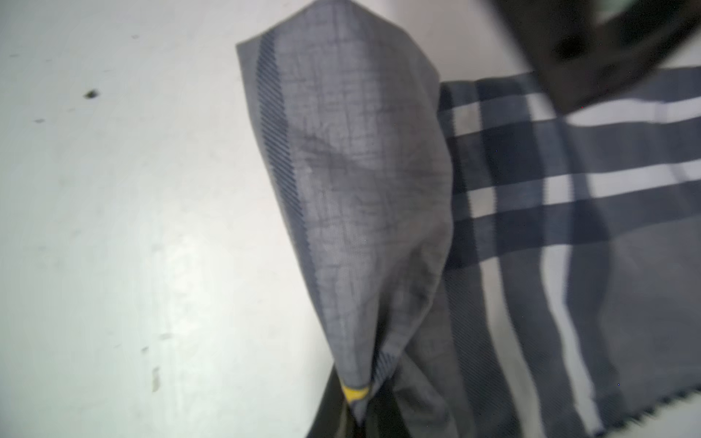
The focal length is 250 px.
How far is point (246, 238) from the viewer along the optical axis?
12.7 cm

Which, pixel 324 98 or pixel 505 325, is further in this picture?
pixel 505 325

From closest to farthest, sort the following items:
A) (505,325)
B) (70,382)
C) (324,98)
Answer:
(324,98), (70,382), (505,325)

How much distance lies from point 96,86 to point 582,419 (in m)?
0.316

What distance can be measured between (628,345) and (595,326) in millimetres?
25

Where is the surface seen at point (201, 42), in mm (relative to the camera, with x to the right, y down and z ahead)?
(-81, -90, 134)

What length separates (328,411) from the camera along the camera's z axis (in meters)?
0.066

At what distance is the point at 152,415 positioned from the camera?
113mm

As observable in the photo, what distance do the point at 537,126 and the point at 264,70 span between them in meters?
0.174

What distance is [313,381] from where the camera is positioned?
0.406 feet

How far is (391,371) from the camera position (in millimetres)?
78

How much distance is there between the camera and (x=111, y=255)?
117 millimetres

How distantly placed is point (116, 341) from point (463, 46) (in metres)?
0.244

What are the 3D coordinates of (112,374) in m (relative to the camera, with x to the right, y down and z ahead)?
(-0.109, 0.066, 0.112)

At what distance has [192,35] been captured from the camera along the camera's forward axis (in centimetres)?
13.3

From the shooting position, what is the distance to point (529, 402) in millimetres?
140

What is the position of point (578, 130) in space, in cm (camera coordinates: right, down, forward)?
(15.3, -5.5, 16.5)

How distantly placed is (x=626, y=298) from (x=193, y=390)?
25.5 cm

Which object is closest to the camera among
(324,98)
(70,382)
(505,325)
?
(324,98)

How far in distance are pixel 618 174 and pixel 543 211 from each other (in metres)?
0.064

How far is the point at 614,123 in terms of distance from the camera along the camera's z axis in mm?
170

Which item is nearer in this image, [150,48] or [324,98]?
[324,98]

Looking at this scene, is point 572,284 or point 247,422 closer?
point 247,422
